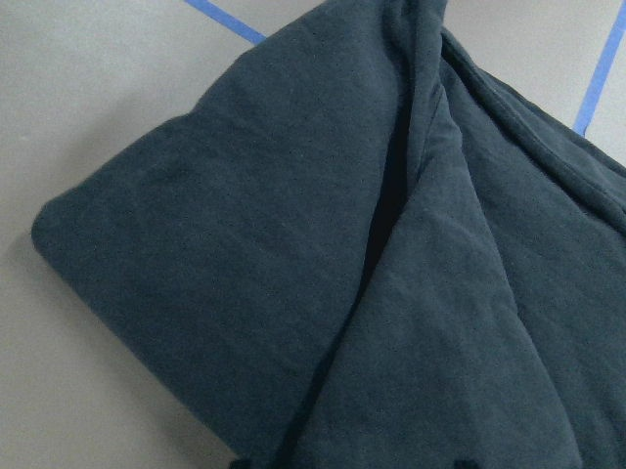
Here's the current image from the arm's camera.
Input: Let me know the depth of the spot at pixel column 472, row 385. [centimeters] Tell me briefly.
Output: Depth: 17.7 cm.
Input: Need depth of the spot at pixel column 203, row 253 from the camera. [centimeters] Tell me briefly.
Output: Around 19.0 cm.
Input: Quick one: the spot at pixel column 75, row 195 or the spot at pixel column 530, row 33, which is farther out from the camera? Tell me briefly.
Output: I think the spot at pixel column 530, row 33.
